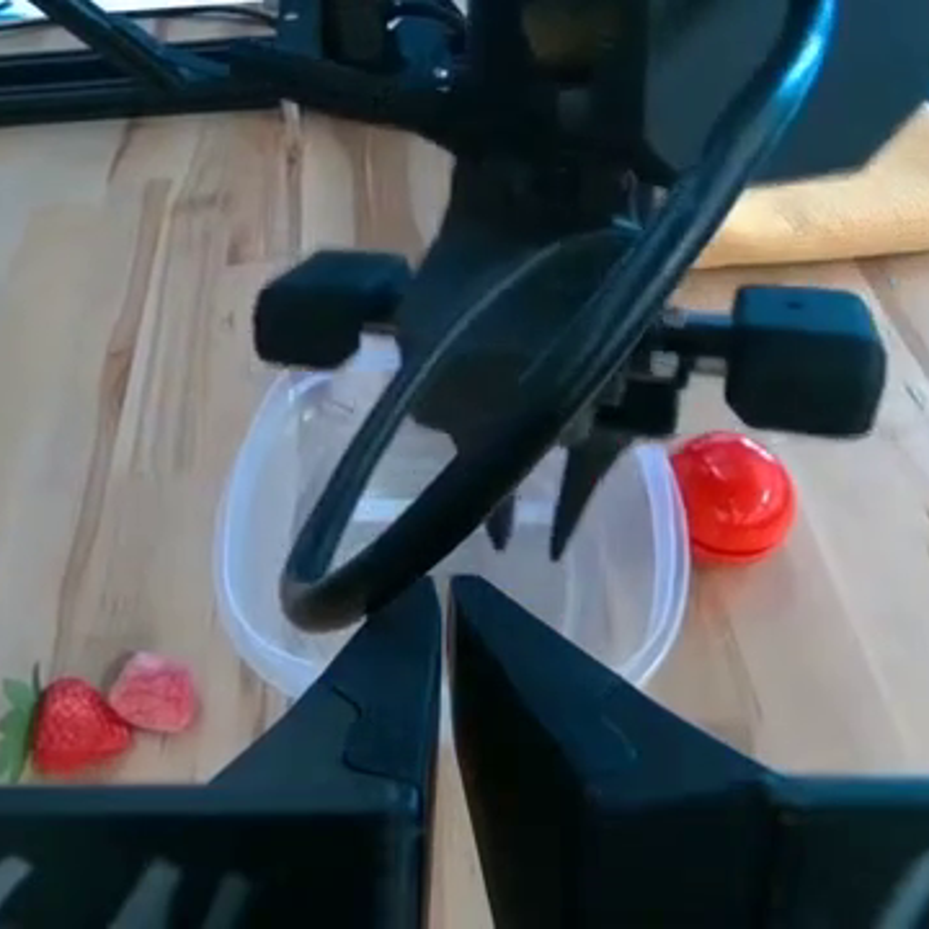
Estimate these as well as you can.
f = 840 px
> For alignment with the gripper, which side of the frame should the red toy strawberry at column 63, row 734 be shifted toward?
Right.
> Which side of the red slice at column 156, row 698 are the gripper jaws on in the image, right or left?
Right.
